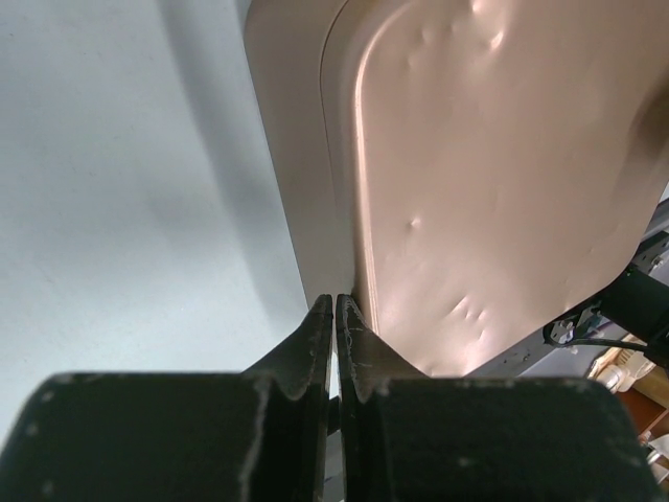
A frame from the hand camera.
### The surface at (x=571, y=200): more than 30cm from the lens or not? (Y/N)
N

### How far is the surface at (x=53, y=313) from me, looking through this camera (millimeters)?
About 149mm

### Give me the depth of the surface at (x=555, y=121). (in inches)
About 5.7in

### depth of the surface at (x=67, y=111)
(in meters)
About 0.119m

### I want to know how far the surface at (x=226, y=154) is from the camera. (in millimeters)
About 153mm

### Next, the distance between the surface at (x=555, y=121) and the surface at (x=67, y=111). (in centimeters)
About 16.0cm

